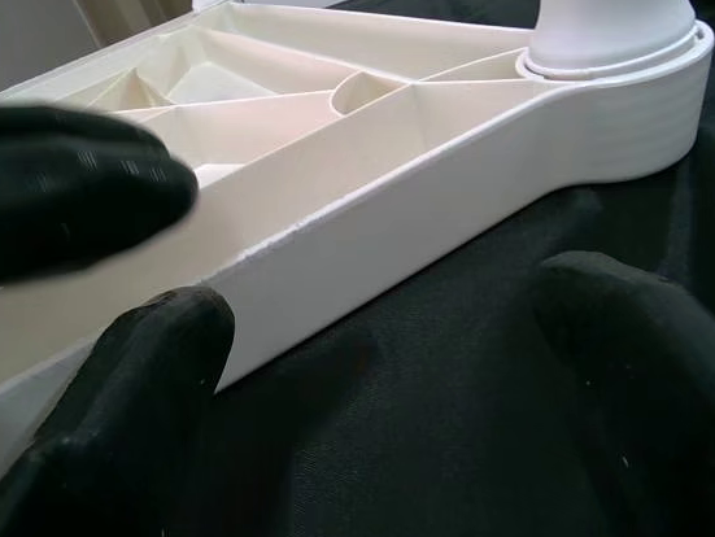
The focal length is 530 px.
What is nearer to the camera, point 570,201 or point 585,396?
point 585,396

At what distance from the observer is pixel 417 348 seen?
141 millimetres

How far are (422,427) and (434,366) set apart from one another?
1.8cm

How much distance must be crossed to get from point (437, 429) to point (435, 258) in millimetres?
55

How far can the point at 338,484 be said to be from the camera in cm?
11.8

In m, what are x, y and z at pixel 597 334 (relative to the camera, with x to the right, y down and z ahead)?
(0.037, 0.010, 0.084)

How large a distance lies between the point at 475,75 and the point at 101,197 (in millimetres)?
142

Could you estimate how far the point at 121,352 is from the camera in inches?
2.75

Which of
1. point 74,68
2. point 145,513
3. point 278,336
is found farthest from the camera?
point 74,68

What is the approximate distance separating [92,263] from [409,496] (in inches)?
3.05

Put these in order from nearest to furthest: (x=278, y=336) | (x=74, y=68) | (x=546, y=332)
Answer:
1. (x=546, y=332)
2. (x=278, y=336)
3. (x=74, y=68)

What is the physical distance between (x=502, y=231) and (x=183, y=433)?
0.394 ft

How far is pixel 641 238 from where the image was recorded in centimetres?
14.9

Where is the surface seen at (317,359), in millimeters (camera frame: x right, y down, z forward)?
(-11, 25, 146)

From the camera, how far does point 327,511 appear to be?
0.374ft

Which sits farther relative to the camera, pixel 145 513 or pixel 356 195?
pixel 356 195

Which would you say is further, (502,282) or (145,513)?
(502,282)

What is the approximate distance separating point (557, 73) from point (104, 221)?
13.1cm

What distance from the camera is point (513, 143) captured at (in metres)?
0.145

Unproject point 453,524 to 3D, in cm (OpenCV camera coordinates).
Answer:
(1.8, 4.9, 10.4)

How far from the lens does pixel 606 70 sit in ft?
0.479

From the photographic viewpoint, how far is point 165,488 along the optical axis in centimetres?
6.9

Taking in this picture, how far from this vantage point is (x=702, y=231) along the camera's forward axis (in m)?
0.146
